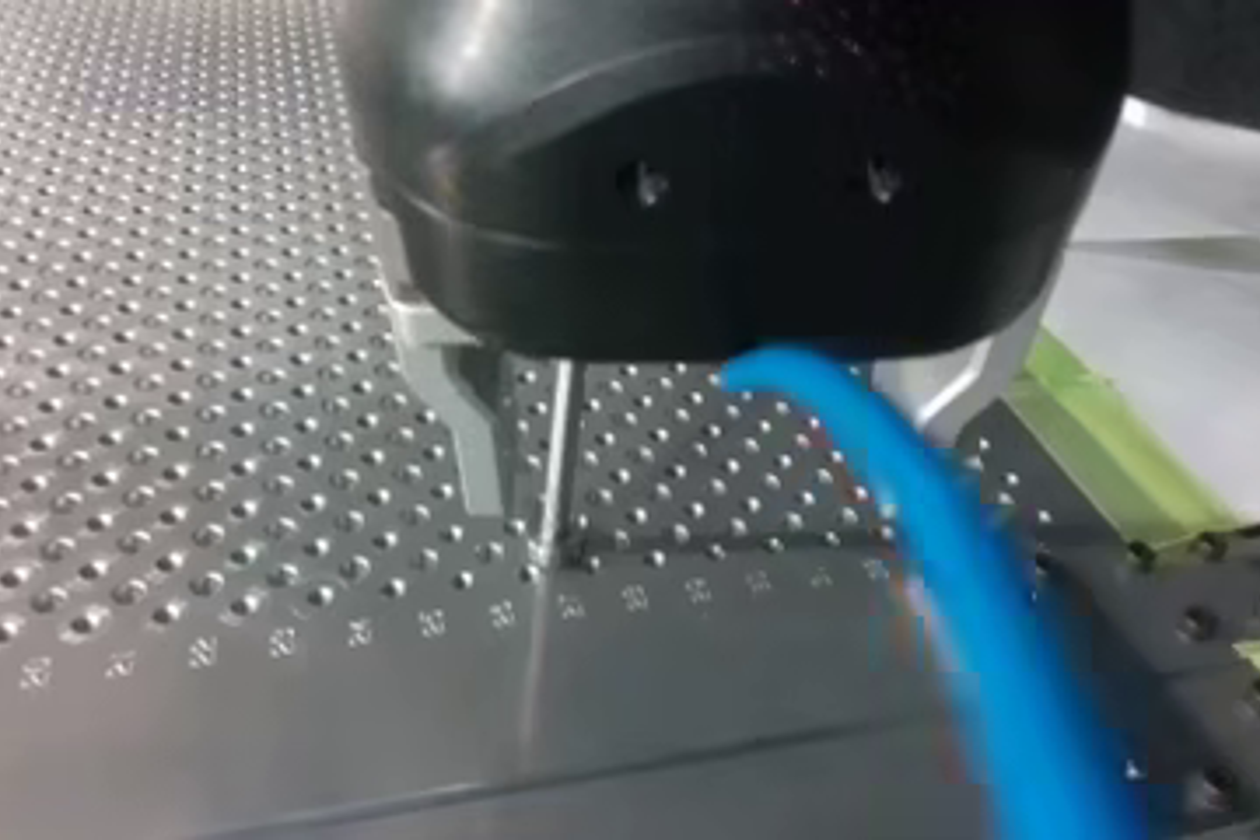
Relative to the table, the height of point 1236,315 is 0.000 metres.
